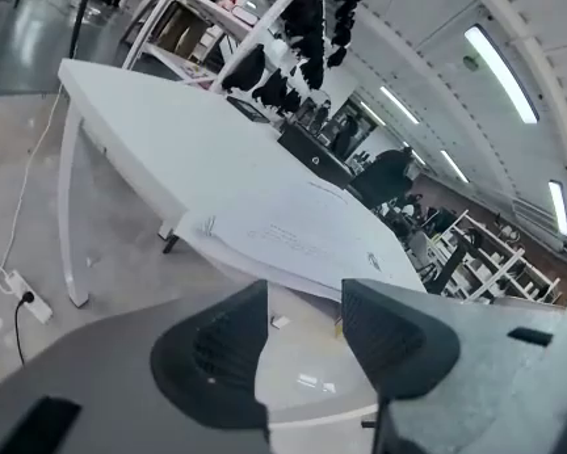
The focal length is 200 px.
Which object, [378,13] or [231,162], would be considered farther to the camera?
[378,13]

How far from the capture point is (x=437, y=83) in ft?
6.676

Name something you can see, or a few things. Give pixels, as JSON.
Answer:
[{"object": "book", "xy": [289, 235]}]

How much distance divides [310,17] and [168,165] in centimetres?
97.6

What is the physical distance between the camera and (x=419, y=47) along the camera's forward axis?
174.6cm

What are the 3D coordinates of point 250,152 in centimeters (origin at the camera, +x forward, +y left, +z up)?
(33.1, 6.1, 12.9)

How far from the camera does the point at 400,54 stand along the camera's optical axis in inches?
77.65

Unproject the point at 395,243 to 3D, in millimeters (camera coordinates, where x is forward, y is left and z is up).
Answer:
(613, -373, -67)

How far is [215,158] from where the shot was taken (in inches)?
9.56

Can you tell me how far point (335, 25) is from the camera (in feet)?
3.364

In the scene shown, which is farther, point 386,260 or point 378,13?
point 378,13

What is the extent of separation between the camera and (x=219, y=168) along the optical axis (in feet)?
0.765

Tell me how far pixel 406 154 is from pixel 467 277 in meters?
3.796

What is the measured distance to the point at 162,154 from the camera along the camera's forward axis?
0.175 metres

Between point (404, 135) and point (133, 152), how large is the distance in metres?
4.942

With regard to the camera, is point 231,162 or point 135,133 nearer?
point 135,133

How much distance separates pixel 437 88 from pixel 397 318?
12.468ft

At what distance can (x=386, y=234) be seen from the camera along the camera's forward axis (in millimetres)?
622
